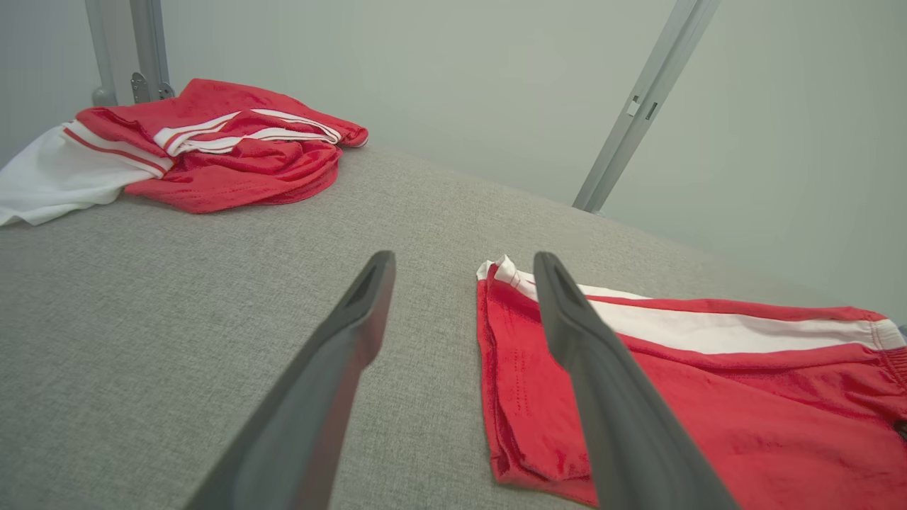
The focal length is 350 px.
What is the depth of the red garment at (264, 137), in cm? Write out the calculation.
Physical size ≈ 23.1 cm
Opposite edges: (118, 155), (361, 126)
Size in pixels = √((361 − 118)² + (155 − 126)²) = 245 px
Depth = focal length × physical size ÷ size in pixels = 350 × 23.1 ÷ 245 = 33.0 cm
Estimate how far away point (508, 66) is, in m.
0.666
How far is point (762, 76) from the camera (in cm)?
62.7
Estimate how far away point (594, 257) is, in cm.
35.4
